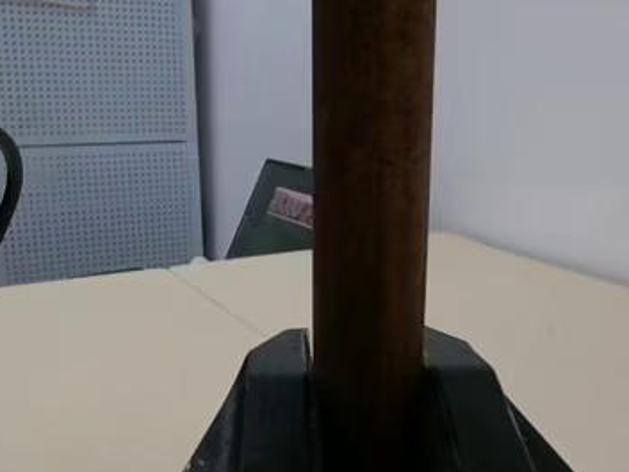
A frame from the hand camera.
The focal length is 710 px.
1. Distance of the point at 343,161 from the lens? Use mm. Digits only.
70
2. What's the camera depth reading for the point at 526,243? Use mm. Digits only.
798
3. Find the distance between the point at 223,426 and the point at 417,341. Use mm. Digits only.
22
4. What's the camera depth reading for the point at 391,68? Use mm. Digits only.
68
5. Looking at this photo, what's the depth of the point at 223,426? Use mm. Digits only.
71
